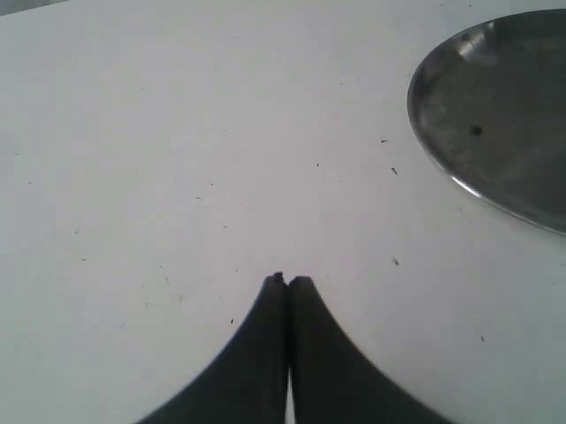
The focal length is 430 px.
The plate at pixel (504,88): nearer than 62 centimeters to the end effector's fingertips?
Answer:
Yes
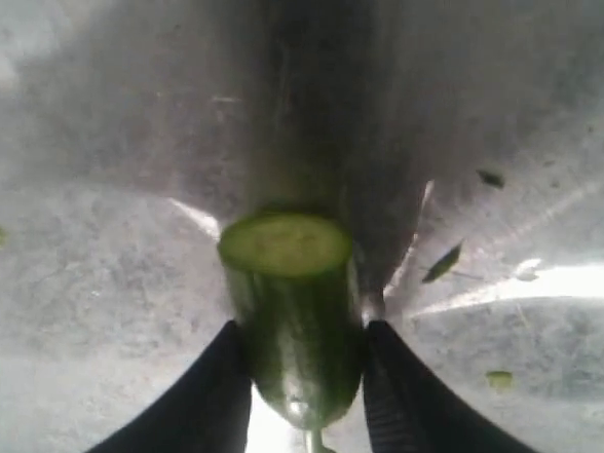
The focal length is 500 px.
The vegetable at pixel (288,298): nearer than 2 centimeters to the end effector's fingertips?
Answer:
No
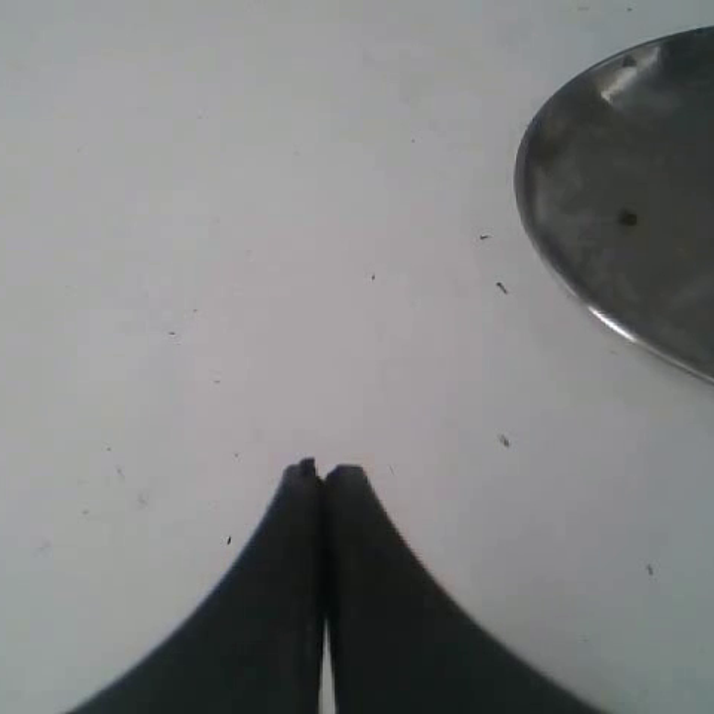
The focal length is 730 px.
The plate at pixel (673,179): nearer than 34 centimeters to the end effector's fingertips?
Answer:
Yes
